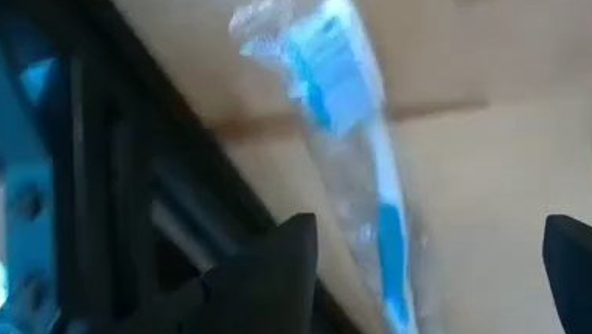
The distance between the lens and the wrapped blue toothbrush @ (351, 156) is 13.6 cm.
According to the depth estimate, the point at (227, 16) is 11.7 cm from the camera.
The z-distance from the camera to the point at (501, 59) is 10.0 cm.
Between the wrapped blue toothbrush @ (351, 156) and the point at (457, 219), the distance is 3.7 cm.
